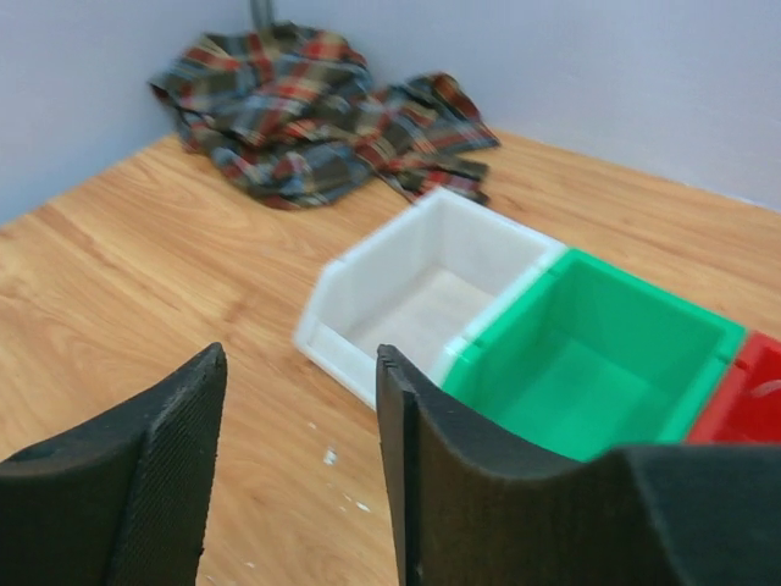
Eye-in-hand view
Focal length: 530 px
The white plastic bin at (416, 289) appears at a camera distance of 0.477 meters.
The red bin at (779, 397) lies at roughly 0.322 meters from the camera.
The estimate for the length of the white plastic bin at (416, 289) is 0.185 meters.
The distance between the lens and the plaid cloth at (265, 92) is 0.659 meters.
